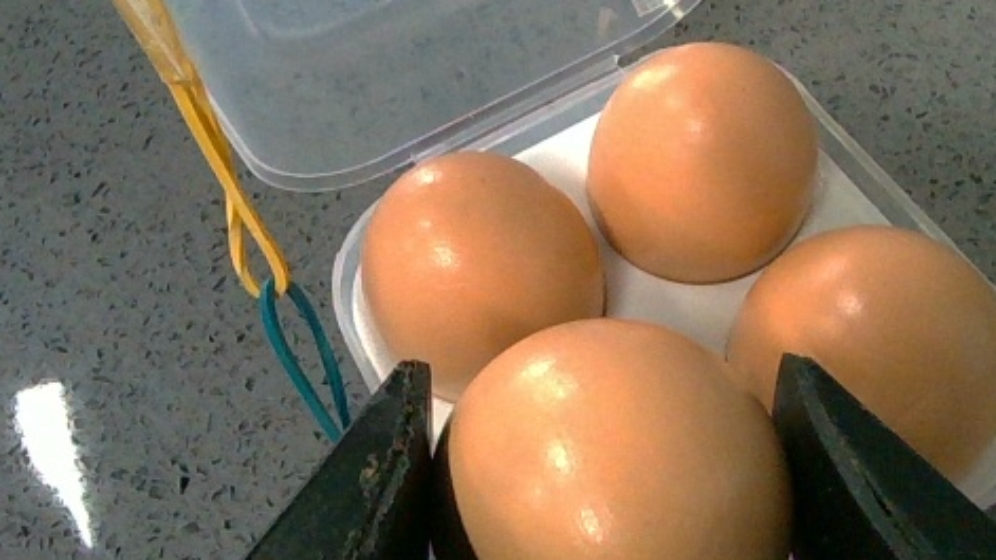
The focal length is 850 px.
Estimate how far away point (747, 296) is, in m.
0.137
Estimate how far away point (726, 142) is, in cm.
14.1
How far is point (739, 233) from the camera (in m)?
0.144
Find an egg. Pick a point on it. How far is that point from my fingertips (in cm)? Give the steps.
Where the fingertips would meet: pixel (581, 390), depth ≈ 10.0 cm
Egg: pixel (614, 533), depth ≈ 7.7 cm
Forward = object depth − fingertip depth = 7.7 − 10.0 = -2.3 cm
Right of the fingertips ≈ 0.1 cm
Down from the fingertips ≈ 0.8 cm
Straight-line distance = √(forward² + right² + down²) = √((-2.3)² + 0.1² + 0.8²) = 2.4 cm
